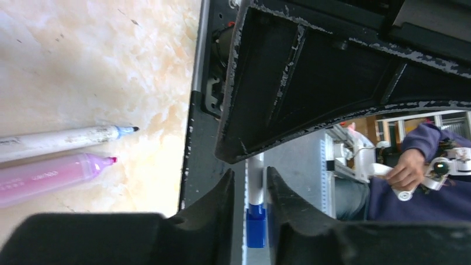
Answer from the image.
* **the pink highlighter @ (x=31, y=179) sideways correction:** Left 0.145 meters.
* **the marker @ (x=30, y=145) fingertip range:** 0.149 meters.
